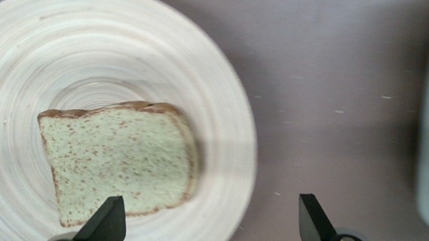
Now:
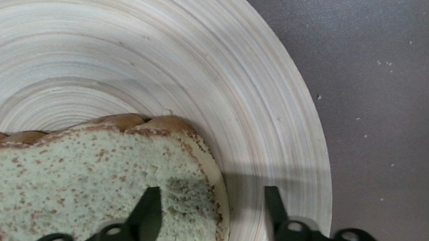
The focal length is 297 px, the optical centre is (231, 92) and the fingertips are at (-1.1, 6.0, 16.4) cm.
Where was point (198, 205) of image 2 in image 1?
[179, 155]
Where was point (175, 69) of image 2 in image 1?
[169, 74]
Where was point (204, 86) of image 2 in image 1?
[186, 85]
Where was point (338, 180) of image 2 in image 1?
[267, 148]
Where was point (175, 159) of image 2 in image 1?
[167, 127]
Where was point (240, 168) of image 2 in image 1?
[205, 136]
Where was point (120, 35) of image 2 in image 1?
[138, 53]
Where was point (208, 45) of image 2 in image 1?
[189, 62]
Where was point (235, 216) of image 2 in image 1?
[202, 168]
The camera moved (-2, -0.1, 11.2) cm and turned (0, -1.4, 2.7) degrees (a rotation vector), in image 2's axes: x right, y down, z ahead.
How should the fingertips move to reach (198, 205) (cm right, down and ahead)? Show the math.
In image 1: (179, 155)
Lens distortion: small
Corrected for the turn = (179, 155) rotated by (0, 1.4, -2.7) degrees = (189, 157)
Shift in y = 157 - 205 = -48 px
Pixels from centre = 157 - 92 = 65 px
Depth = (focal length * move down - pixels from centre * move ahead) / shift = (297 * (-0.1) - 65 * 11.2) / (-48) = (-29.7 - 728) / (-48) = -757.7 / (-48) = 15.8 cm
Right of the camera = (x - centre x) * depth / focal length = (198 - 231) * 15.8 / 297 = -1.8 cm
Down from the camera = (y - centre y) * depth / focal length = (205 - 92) * 15.8 / 297 = 6.0 cm
Offset = (right, down, depth) - fingertips = (-1.8, 6.0, 15.8) - (-1.1, 6.0, 16.4) = (-0.7, 0.0, -0.6) cm
If I closed now, would that point be between the fingertips? yes
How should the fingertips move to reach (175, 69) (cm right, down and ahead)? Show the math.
In image 1: (169, 74)
Lens distortion: small
Corrected for the turn = (169, 74) rotated by (0, 1.4, -2.7) degrees = (176, 77)
Shift in y = 77 - 69 = 8 px, too small to triangulate
Estimated depth: about 15.8 cm
Right of the camera = (x - centre x) * depth / focal length = (175 - 231) * 15.8 / 297 = -3.0 cm
Down from the camera = (y - centre y) * depth / focal length = (69 - 92) * 15.8 / 297 = -1.2 cm
Offset = (right, down, depth) - fingertips = (-3.0, -1.2, 15.8) - (-1.1, 6.0, 16.4) = (-1.9, -7.2, -0.6) cm
If I closed now, would that point be between the fingertips? no
